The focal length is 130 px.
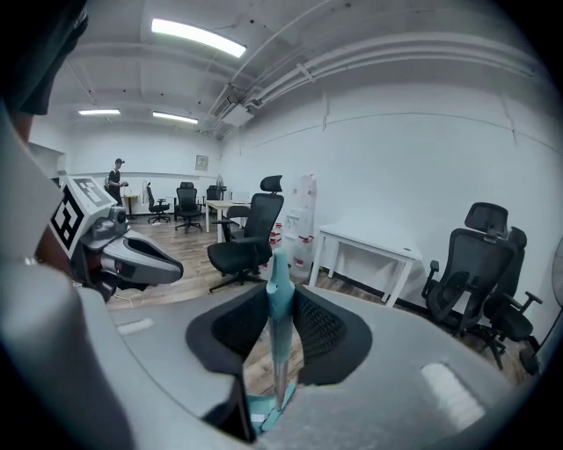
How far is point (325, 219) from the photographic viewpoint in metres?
1.682

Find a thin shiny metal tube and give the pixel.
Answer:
(280,368)

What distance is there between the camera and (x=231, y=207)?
1825 mm

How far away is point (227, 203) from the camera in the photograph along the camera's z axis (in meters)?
2.391

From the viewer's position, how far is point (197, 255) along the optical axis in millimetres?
1756

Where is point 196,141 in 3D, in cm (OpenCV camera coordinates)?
(-284.9, -276.5, 361.6)

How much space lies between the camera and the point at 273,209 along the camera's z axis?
1207 millimetres

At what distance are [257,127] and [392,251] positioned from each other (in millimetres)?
3311

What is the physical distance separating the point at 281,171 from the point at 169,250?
226.3 centimetres

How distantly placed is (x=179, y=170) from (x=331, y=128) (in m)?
4.498

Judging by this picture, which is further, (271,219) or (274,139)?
(274,139)

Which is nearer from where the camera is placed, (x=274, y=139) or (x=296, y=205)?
(x=296, y=205)

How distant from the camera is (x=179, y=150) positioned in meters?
3.342

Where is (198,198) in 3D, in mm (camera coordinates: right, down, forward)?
(-2780, -833, 4007)

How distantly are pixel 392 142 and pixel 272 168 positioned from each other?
1.891 meters

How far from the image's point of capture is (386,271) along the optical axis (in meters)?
1.155

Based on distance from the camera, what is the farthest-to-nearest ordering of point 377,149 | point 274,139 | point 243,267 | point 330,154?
point 274,139 > point 330,154 > point 377,149 > point 243,267

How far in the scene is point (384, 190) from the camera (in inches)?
44.76
